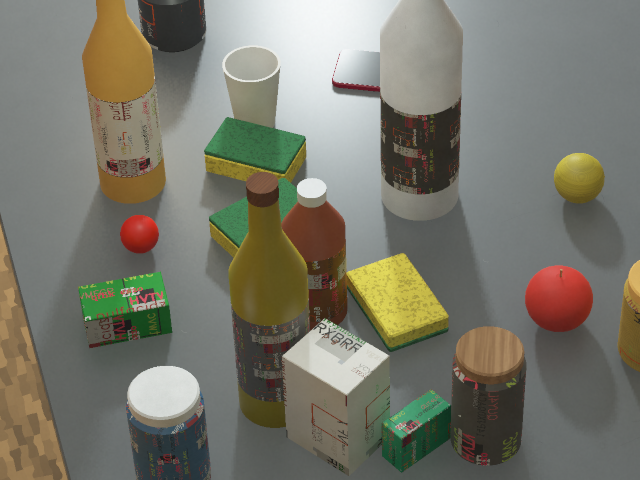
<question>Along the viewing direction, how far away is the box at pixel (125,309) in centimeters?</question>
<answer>205 centimeters</answer>
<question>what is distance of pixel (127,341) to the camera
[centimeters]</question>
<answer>207 centimeters</answer>
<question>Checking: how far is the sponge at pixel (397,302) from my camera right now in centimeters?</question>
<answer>207 centimeters</answer>
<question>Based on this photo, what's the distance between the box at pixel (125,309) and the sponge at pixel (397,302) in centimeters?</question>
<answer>29 centimeters</answer>
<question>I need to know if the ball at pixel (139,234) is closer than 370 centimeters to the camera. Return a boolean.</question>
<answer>True</answer>
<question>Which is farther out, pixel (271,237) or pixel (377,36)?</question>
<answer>Pixel (377,36)</answer>
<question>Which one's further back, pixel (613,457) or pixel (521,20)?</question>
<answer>Pixel (521,20)</answer>
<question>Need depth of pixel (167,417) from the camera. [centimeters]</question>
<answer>182 centimeters</answer>
